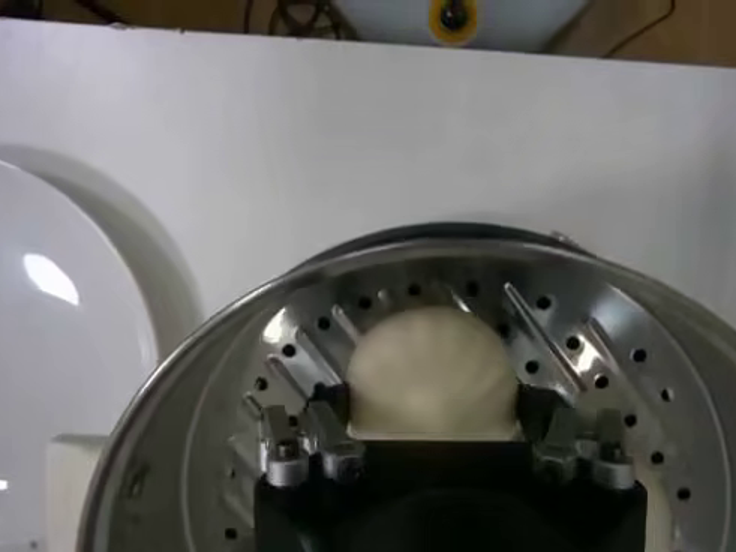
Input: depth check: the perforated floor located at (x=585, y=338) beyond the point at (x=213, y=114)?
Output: no
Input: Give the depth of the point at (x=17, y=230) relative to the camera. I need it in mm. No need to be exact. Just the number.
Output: 412
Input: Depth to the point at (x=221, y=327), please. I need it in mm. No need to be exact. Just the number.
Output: 184
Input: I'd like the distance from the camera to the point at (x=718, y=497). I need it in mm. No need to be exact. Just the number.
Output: 228
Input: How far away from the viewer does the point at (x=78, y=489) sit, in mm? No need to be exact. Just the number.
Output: 223
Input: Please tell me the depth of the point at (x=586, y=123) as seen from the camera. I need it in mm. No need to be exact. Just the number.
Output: 357
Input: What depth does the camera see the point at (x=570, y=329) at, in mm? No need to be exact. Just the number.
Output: 231
